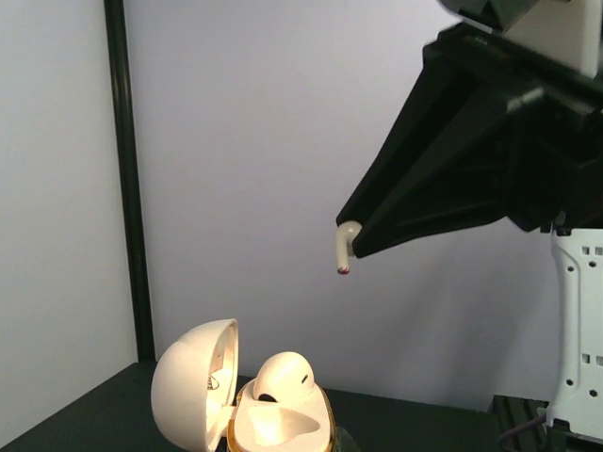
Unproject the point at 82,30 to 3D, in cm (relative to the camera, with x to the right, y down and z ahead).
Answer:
(-42.3, -37.7, 76.5)

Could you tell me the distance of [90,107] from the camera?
2.579 feet

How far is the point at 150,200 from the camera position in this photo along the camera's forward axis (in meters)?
0.883

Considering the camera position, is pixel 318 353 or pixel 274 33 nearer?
pixel 274 33

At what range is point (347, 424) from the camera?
65.1cm

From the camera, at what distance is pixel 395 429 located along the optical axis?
2.067 ft

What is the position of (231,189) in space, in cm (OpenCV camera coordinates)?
(-14.2, -7.2, 81.7)

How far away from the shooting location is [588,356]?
389 millimetres

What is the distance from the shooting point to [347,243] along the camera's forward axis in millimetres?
206

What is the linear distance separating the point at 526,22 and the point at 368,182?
0.088 metres

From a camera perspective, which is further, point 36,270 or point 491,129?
point 36,270

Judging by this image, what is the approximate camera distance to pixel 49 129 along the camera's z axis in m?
0.699

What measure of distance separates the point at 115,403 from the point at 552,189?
779mm

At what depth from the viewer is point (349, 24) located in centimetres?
69.8

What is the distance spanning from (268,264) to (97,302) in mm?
357

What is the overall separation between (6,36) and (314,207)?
579mm

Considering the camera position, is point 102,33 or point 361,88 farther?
point 102,33
